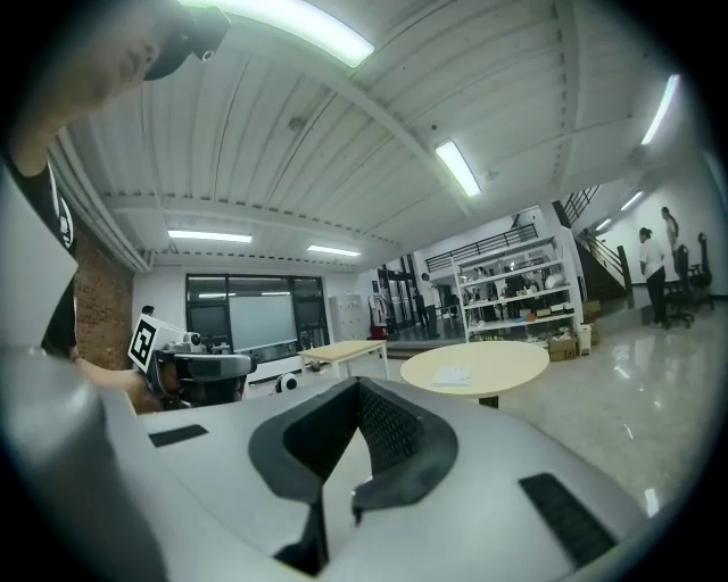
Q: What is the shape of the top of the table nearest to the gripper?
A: Round.
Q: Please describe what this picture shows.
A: The picture shows a wide-angle view from a gripper in a bright indoor space with tables, shelving, a staircase and several people.
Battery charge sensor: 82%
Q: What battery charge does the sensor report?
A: The sensor reports a battery charge of 82%.
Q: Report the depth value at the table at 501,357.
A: 3.0 ft
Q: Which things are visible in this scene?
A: Tables, a shelving unit, ceiling lights, a staircase, cardboard boxes, a brick wall and several people are visible.
